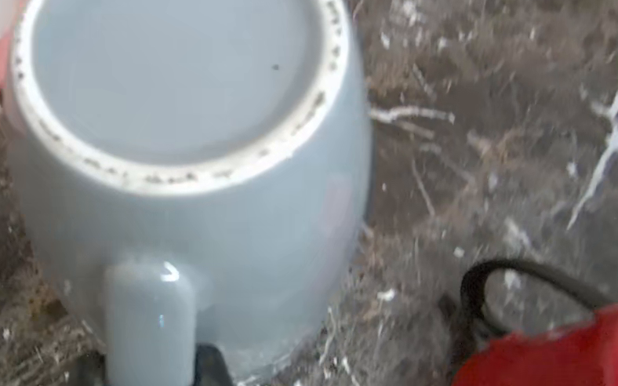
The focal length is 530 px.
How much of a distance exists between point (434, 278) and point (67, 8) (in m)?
0.287

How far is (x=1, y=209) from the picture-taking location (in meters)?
0.234

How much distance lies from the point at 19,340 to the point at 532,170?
329mm

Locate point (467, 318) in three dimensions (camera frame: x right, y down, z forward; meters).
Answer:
(0.073, 0.056, 0.326)

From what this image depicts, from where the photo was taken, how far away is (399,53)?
40.7cm

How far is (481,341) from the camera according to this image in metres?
0.326

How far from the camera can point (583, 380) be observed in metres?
0.244

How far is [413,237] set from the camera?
337 millimetres

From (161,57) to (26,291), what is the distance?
7.84 inches

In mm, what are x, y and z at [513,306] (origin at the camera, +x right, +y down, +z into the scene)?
(100, 52, 345)

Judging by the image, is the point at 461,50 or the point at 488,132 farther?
the point at 461,50

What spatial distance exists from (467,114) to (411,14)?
87 millimetres

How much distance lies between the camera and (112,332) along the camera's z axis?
7.1cm

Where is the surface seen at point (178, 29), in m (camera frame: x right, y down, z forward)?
(-0.018, -0.022, 0.072)

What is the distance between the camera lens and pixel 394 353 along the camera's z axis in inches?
11.82

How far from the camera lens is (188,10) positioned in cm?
7.3

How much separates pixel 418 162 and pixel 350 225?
27.9 cm

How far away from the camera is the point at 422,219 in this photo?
0.346m

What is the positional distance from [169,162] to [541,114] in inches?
16.21
